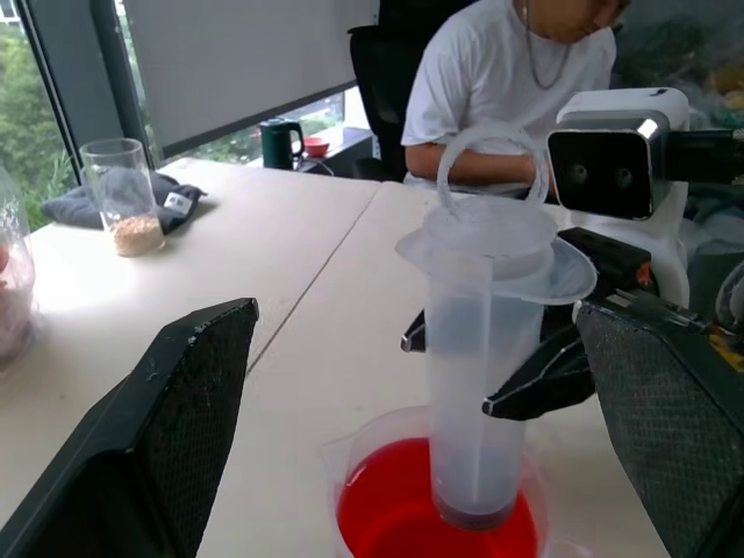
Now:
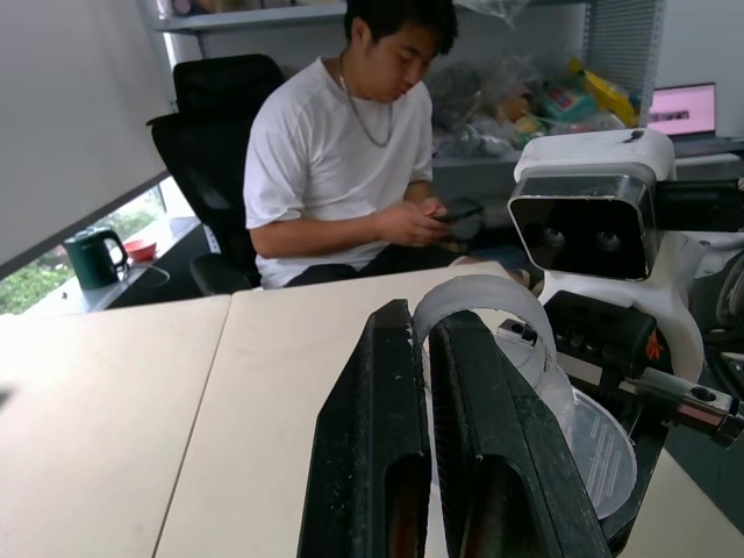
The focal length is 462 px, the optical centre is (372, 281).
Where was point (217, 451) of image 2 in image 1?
[343, 274]
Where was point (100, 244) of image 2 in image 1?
[286, 133]
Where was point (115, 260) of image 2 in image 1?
[294, 150]
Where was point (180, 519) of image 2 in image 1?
[310, 301]
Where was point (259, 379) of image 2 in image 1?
[386, 241]
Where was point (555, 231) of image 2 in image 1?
moved
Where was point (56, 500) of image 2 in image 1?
[237, 268]
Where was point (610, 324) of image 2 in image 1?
moved
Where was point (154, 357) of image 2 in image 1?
[313, 208]
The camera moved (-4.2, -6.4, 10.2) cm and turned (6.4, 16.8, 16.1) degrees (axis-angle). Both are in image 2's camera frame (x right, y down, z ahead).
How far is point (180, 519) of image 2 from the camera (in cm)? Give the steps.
Match in image 1: (310, 301)
Lens distortion: small
Corrected for the turn = (310, 301) rotated by (-6.4, -16.8, -16.1) degrees = (179, 395)
Shift in y = 395 − 519 = -124 px
Pixels from centre = 395 − 281 = 114 px
Depth = (focal length × move down − pixels from centre × move ahead) / shift = (462 × (-6.4) − 114 × 10.2) / (-124) = (-2956.8 − 1162.8) / (-124) = -4119.6 / (-124) = 33.2 cm
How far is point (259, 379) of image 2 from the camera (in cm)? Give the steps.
Match in image 1: (386, 241)
Lens distortion: small
Corrected for the turn = (386, 241) rotated by (-6.4, -16.8, -16.1) degrees = (245, 309)
Shift in y = 309 − 379 = -70 px
Pixels from centre = 309 − 281 = 28 px
Depth = (focal length × move down − pixels from centre × move ahead) / shift = (462 × (-6.4) − 28 × 10.2) / (-70) = (-2956.8 − 285.6) / (-70) = -3242.4 / (-70) = 46.3 cm
